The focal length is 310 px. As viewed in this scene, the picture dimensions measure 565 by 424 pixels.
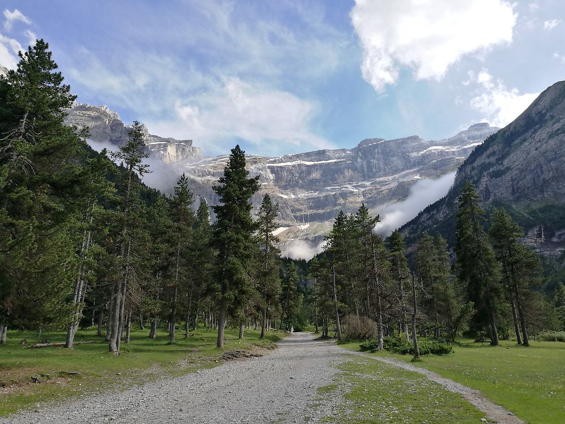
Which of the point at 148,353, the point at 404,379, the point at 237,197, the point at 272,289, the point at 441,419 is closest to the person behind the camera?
the point at 441,419

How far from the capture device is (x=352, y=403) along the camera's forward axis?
12.2 meters

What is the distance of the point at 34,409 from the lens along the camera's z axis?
1161 centimetres

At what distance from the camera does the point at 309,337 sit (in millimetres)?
63781

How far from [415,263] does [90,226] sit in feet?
165

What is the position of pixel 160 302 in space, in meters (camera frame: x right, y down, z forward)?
(-13.72, 10.17, 34.62)

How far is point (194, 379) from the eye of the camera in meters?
18.5

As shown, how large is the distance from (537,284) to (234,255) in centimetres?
4277

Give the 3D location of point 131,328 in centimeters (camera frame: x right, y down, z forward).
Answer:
(-2387, 1840, 4894)

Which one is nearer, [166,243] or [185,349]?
[185,349]

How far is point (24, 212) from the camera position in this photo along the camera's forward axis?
604 inches

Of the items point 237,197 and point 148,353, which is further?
point 237,197

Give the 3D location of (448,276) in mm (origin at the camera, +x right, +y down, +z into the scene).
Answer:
(27638, 10745, 51281)

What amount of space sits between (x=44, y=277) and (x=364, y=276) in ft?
115

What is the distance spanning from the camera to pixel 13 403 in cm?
1196

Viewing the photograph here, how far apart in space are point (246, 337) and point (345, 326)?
1573 cm

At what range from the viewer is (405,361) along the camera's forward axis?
2542 cm

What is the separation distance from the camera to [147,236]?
1125 inches

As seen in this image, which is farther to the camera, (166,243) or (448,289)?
(448,289)

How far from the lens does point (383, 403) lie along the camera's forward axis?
39.9 feet

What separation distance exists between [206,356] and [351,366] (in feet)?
41.5

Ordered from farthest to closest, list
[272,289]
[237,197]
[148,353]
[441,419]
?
[272,289], [237,197], [148,353], [441,419]

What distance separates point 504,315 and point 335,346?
23.3 m
